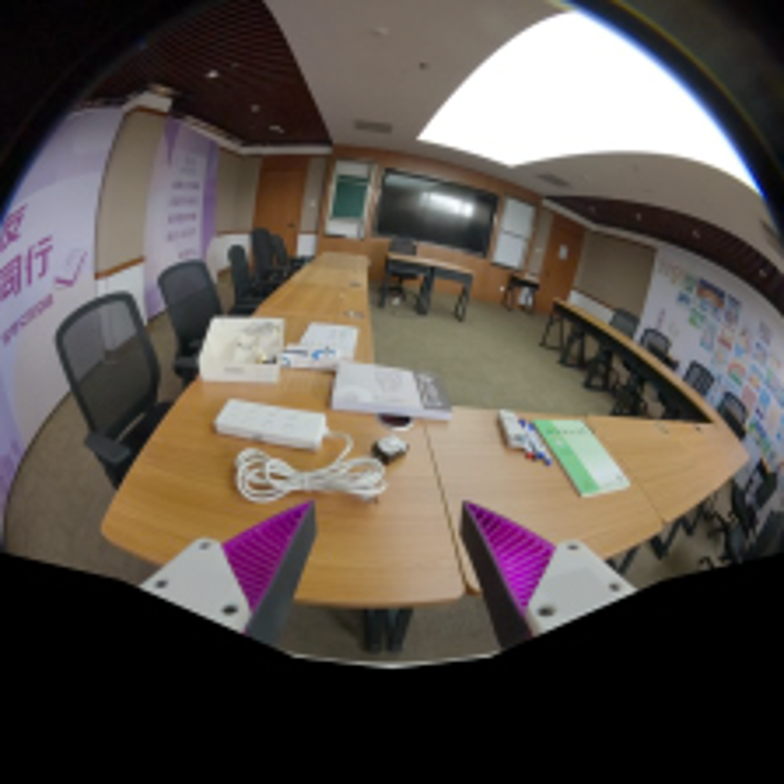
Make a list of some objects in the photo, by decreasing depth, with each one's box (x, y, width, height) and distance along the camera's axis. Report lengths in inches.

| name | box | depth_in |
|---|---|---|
| wooden door | [536, 214, 48, 101] | 211.7 |
| whiteboard | [494, 231, 34, 39] | 210.9 |
| large black screen | [374, 172, 123, 84] | 188.5 |
| black office chair | [382, 238, 42, 63] | 179.8 |
| wooden door | [256, 154, 52, 102] | 166.9 |
| black office chair | [584, 308, 56, 84] | 140.3 |
| black office chair | [270, 234, 42, 42] | 112.6 |
| black office chair | [252, 228, 38, 62] | 94.7 |
| black office chair | [228, 245, 42, 70] | 78.0 |
| black office chair | [158, 259, 66, 129] | 48.3 |
| thick white book | [332, 360, 120, 60] | 29.2 |
| green book | [532, 420, 98, 77] | 27.9 |
| white box | [200, 318, 84, 64] | 26.3 |
| white power strip | [214, 399, 112, 53] | 21.6 |
| coiled white cable | [234, 430, 154, 74] | 17.9 |

